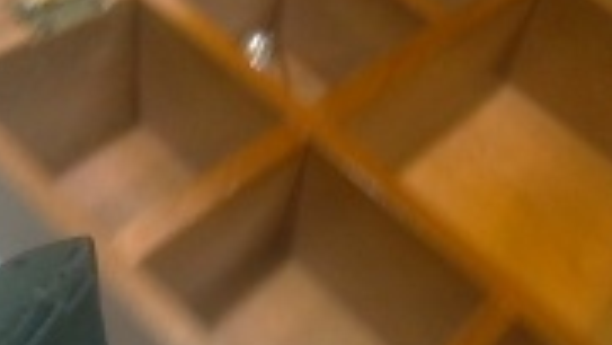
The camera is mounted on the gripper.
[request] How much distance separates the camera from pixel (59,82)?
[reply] Approx. 19.5 centimeters.
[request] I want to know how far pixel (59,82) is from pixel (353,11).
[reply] Approx. 9.6 centimeters.
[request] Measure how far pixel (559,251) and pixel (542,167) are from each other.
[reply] Approx. 3.6 centimeters.
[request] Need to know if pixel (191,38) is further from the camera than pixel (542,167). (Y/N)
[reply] N.
